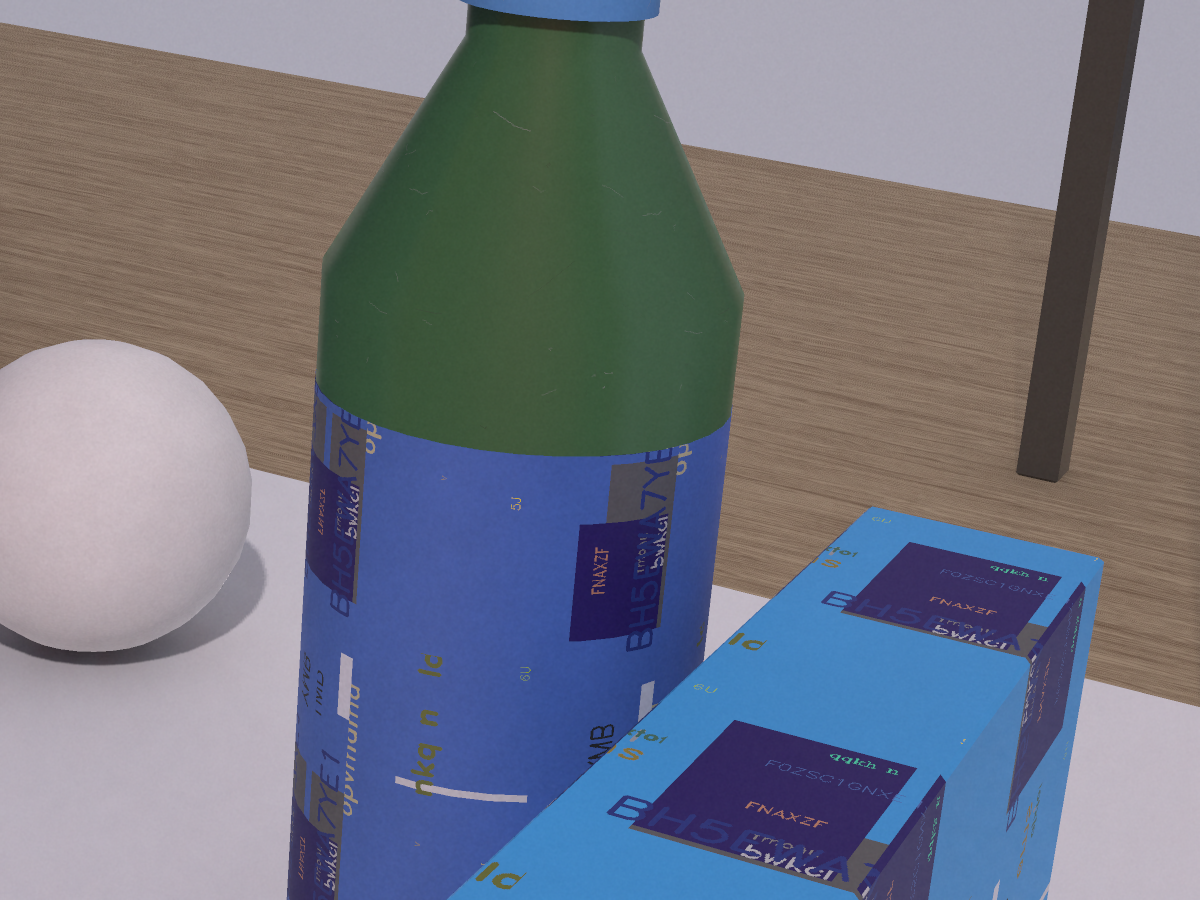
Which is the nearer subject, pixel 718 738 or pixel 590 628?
pixel 718 738

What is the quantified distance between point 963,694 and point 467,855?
87 millimetres

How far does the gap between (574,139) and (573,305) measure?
2.4 cm

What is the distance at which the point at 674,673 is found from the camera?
36.3 cm

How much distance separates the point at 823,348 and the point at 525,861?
138.61 inches

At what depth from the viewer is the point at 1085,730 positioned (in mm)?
524

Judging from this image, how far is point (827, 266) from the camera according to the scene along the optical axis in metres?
4.27

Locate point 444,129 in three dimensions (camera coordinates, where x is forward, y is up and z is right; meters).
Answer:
(0.342, 0.046, -0.022)

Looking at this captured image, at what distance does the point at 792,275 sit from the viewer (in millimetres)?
4183

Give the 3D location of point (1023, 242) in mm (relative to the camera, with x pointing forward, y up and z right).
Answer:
(4598, 400, 816)

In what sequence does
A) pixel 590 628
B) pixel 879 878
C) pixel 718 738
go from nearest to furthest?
1. pixel 879 878
2. pixel 718 738
3. pixel 590 628

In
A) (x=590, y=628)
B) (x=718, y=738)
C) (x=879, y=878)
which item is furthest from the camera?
(x=590, y=628)

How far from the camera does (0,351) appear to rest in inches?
131.96

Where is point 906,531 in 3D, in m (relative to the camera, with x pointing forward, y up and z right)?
(0.367, -0.013, 0.047)

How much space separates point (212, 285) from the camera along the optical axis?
12.399ft

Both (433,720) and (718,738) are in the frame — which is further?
(433,720)

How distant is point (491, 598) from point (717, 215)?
14.004 ft

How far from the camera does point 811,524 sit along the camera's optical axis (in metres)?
2.98

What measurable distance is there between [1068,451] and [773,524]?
0.51m

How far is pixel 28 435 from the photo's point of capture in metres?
0.48

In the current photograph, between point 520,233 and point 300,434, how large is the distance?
2821 millimetres

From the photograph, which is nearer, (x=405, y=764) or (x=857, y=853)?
(x=857, y=853)

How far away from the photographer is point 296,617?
21.41 inches
